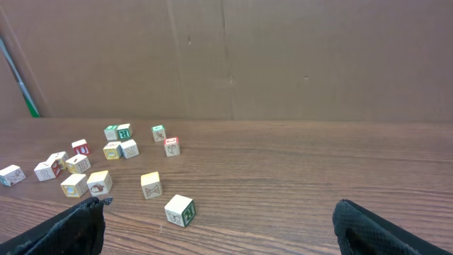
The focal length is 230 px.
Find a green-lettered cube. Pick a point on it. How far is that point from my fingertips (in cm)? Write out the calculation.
Where the fingertips would meet: pixel (223, 210), depth ~ 9.5 cm
Green-lettered cube: pixel (180, 211), depth ~ 31.4 cm
Forward = object depth - fingertip depth = 31.4 - 9.5 = 21.9 cm
Right of the fingertips ~ -6.0 cm
Down from the fingertips ~ 8.1 cm
Straight-line distance = sqrt(forward**2 + right**2 + down**2) = sqrt(21.9**2 + (-6.0)**2 + 8.1**2) = 24.1 cm
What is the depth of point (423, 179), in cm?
35.8
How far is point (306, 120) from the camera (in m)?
0.604
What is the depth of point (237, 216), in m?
0.333
